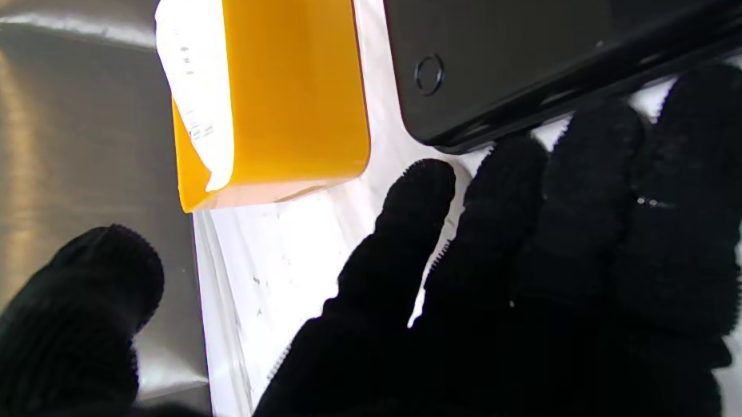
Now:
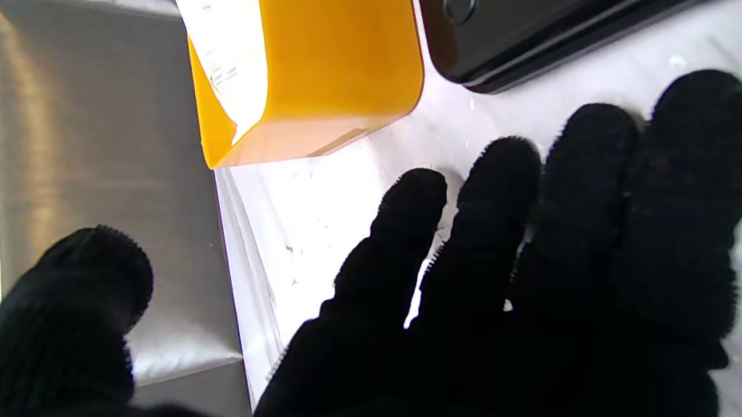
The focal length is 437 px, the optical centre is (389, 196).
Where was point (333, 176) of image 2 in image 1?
[297, 220]
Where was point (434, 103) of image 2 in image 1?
[378, 170]
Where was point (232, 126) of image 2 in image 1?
[207, 174]
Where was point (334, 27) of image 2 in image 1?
[294, 108]
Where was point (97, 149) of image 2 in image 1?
[78, 175]
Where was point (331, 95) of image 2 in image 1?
[289, 163]
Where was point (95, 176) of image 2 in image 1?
[75, 201]
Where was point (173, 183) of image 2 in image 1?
[151, 209]
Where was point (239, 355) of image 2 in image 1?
[205, 378]
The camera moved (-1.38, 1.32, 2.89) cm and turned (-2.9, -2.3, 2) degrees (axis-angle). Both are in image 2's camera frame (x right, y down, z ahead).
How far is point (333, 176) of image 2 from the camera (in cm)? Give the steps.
Match in image 1: (297, 220)
Lens distortion: small
With the camera's turn undone = (297, 220) rotated by (2.9, 2.3, -2) degrees = (316, 201)
Parallax in y = 201 - 176 = 25 px
Pixels from centre = 201 - 196 = 5 px
Depth = (focal length · move down - pixels from centre · move ahead) / parallax = (437 · 1.32 - 5 · 2.89) / 25 = (576.84 - 14.45) / 25 = 562.39 / 25 = 22.5 cm
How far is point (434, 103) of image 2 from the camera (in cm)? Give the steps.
Match in image 1: (378, 170)
Lens distortion: small
With the camera's turn undone = (378, 170) rotated by (2.9, 2.3, -2) degrees = (394, 148)
Parallax in y = 148 - 103 = 45 px
Pixels from centre = 148 - 196 = -48 px
Depth = (focal length · move down - pixels from centre · move ahead) / parallax = (437 · 1.32 - (-48) · 2.89) / 45 = (576.84 - (-138.72)) / 45 = 715.56 / 45 = 15.9 cm
